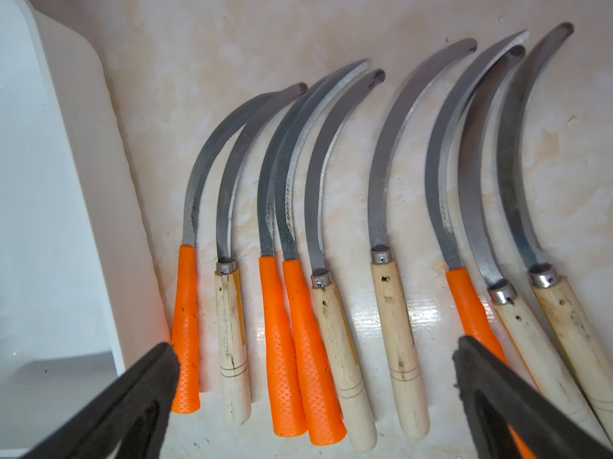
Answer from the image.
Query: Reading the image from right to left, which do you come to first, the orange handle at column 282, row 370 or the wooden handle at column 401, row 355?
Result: the wooden handle
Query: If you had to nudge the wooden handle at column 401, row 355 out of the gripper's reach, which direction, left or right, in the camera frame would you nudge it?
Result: right
